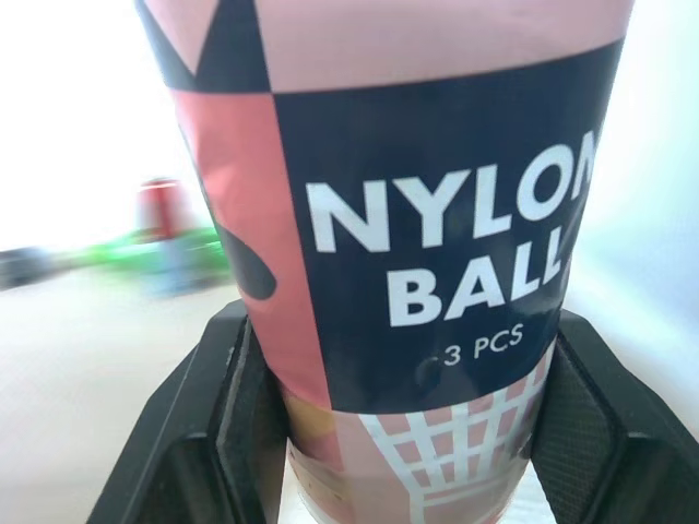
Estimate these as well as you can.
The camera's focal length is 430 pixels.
Prompt: Pick the nearer of the point at (156,203) and the point at (480,390).
Response: the point at (480,390)

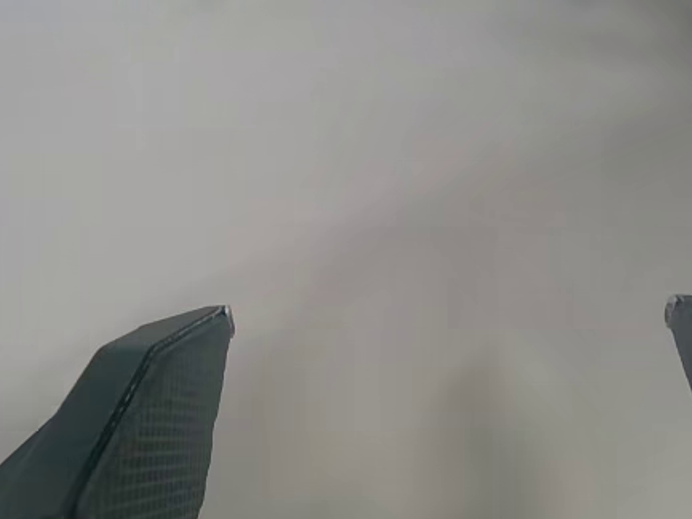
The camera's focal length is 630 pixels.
Prompt: Pick the nearer of the point at (568,511) and the point at (119,467).
Response: the point at (119,467)

